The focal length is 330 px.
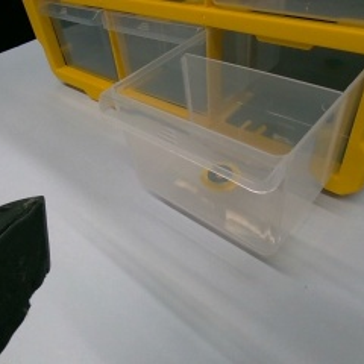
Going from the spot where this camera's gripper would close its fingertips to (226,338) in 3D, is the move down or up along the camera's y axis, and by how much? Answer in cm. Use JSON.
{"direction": "down", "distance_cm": 8.1}

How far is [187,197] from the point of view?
21.8 cm

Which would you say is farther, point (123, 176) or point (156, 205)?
point (123, 176)

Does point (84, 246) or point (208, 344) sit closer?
point (208, 344)

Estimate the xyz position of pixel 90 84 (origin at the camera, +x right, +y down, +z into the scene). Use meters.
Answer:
(-0.108, -0.115, 0.385)

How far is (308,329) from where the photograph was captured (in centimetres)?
18.4

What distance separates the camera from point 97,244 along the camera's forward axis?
24.0cm

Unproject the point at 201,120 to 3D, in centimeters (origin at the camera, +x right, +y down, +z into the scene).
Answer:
(1.5, -4.9, 26.4)

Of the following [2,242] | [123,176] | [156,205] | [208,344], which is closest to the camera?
[2,242]

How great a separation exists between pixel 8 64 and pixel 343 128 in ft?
1.701

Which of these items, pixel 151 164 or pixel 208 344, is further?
pixel 151 164

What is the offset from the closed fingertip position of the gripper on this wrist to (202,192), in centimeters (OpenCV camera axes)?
(0.6, 0.0, 9.0)

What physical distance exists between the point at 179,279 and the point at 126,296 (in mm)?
35

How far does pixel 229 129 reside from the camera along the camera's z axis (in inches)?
9.87

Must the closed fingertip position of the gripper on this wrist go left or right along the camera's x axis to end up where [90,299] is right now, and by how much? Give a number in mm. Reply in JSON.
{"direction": "left", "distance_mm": 65}

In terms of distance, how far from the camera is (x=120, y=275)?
0.220m

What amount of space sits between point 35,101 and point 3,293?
40.1cm

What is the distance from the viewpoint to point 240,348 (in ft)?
0.592

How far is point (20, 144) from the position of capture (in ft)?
1.138

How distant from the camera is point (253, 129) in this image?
23.6 centimetres

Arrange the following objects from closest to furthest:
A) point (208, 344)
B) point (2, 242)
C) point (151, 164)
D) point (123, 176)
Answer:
point (2, 242) → point (208, 344) → point (151, 164) → point (123, 176)

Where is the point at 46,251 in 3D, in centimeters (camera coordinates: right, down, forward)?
(-3.6, 1.8, 8.6)

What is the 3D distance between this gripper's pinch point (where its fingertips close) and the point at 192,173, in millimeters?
85

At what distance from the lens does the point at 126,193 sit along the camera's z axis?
10.84 inches

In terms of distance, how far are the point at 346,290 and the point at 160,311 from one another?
0.113 metres

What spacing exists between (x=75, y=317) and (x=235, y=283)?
0.335 feet

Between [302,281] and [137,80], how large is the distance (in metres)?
0.163
